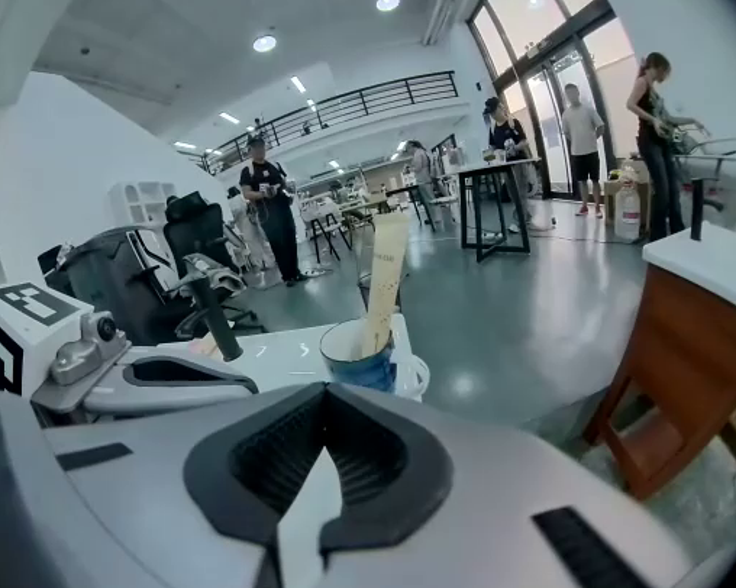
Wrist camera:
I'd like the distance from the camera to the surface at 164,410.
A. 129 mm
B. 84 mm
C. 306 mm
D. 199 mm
B
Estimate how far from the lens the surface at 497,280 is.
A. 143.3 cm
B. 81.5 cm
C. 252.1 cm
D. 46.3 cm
A
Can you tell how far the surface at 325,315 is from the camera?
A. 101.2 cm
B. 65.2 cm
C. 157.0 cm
C
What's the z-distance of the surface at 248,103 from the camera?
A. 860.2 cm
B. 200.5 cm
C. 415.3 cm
C
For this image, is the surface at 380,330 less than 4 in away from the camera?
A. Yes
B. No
B
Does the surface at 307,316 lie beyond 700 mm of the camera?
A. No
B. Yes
B
